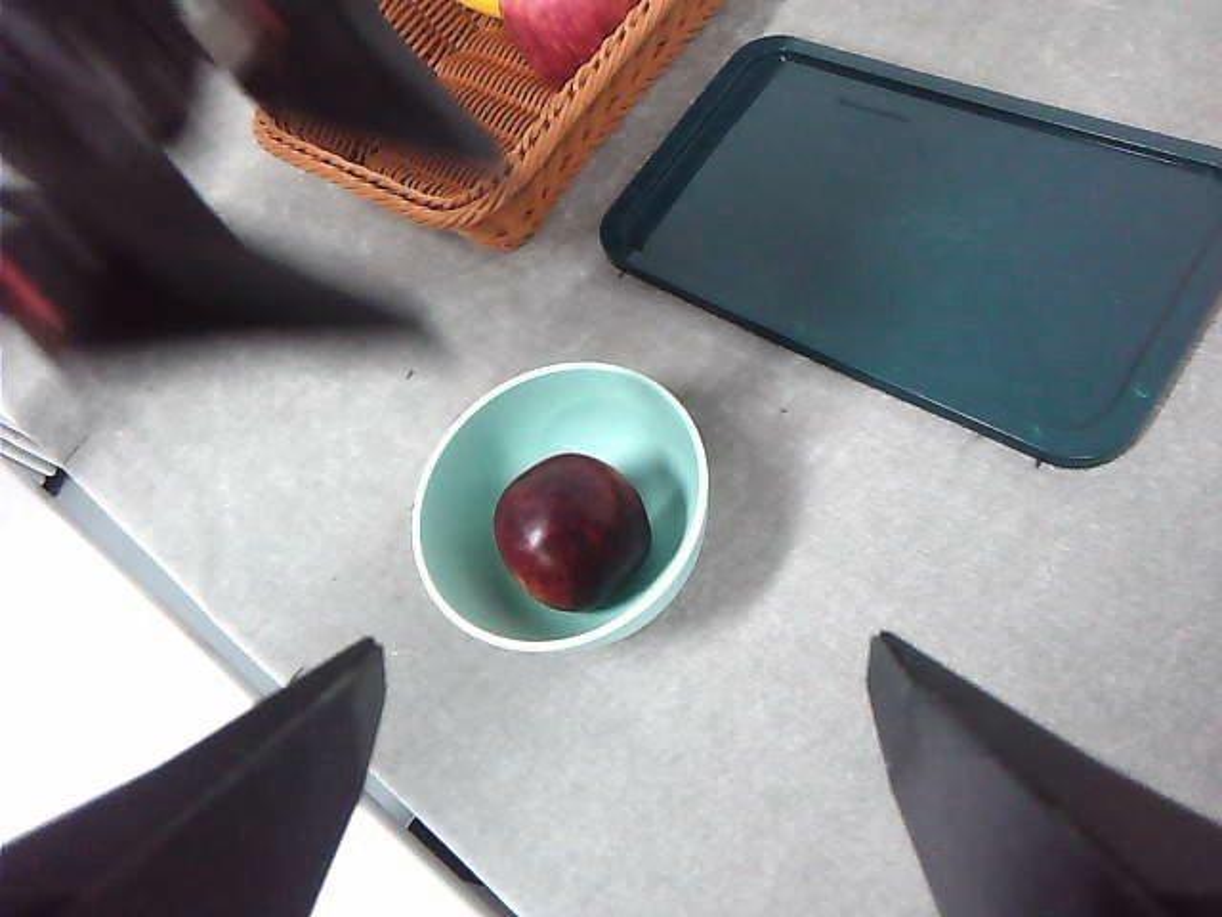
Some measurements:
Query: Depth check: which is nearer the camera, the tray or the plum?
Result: the plum
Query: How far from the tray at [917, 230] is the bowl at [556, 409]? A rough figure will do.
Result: 19 cm
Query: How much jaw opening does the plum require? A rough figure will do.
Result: 6 cm
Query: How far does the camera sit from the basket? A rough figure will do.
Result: 43 cm
